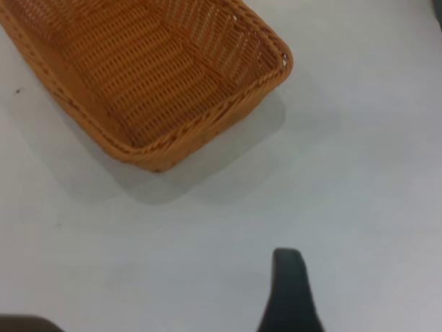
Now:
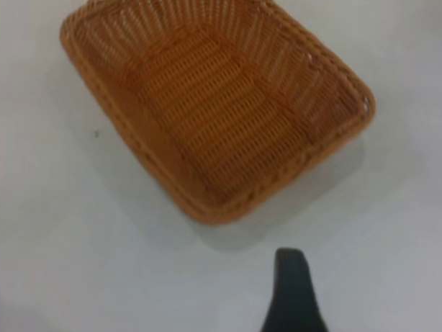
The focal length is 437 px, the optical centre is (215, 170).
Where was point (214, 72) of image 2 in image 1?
[142, 35]
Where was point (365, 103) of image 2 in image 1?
[284, 59]
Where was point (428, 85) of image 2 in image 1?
[343, 57]
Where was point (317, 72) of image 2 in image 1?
[241, 33]
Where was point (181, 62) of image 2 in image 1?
[110, 24]
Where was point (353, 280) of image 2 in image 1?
[272, 230]
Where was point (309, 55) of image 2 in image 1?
[235, 17]
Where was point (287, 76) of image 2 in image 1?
[213, 39]
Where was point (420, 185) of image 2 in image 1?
[334, 145]
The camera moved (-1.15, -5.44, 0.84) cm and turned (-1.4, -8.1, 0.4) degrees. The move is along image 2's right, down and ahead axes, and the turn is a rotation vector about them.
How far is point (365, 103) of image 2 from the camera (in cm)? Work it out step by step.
Same point in image 1: (284, 59)
Lens distortion: small
Without the rotation = (284, 59) rotated by (1.4, 8.1, -0.4) degrees = (349, 43)
Disparity in y = 43 - 103 = -60 px
Pixels from centre = 43 - 170 = -127 px
Depth = (focal length * move down - pixels from centre * move ahead) / disparity = (437 * (-5.44) - (-127) * 0.84) / (-60) = (-2377.28 - (-106.68)) / (-60) = -2270.6 / (-60) = 37.8 cm
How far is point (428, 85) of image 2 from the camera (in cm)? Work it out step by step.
Same point in image 1: (343, 57)
Lens distortion: small
Without the rotation = (343, 57) rotated by (1.4, 8.1, -0.4) degrees = (414, 38)
Disparity in y = 38 - 85 = -47 px
Pixels from centre = 38 - 170 = -132 px
Depth = (focal length * move down - pixels from centre * move ahead) / disparity = (437 * (-5.44) - (-132) * 0.84) / (-47) = (-2377.28 - (-110.88)) / (-47) = -2266.4 / (-47) = 48.2 cm
